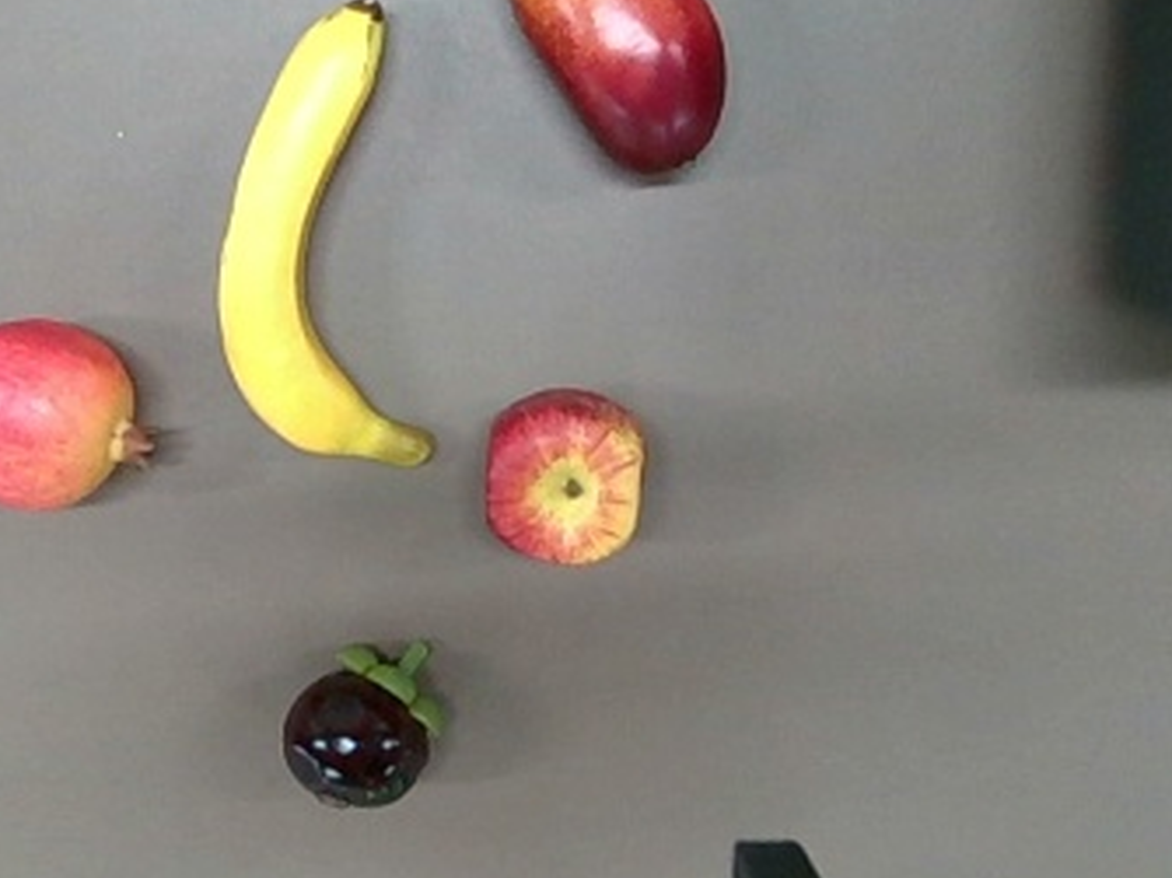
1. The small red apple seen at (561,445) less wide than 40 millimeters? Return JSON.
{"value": false}
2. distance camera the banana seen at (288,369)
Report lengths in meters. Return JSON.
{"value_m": 0.543}
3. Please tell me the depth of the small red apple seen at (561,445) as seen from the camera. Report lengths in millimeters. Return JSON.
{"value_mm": 514}
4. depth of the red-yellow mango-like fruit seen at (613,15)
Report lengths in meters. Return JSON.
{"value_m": 0.493}
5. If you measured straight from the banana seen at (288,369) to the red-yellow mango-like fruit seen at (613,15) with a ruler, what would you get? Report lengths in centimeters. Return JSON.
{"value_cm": 18.5}
